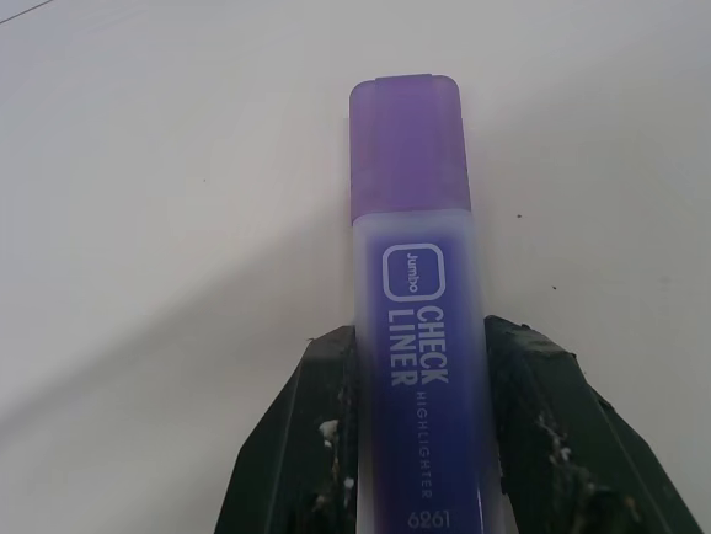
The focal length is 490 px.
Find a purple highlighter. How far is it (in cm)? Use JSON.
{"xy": [433, 491], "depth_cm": 8.0}
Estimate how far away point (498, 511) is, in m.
0.081
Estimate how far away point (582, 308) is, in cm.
10.6
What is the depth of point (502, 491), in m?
0.083
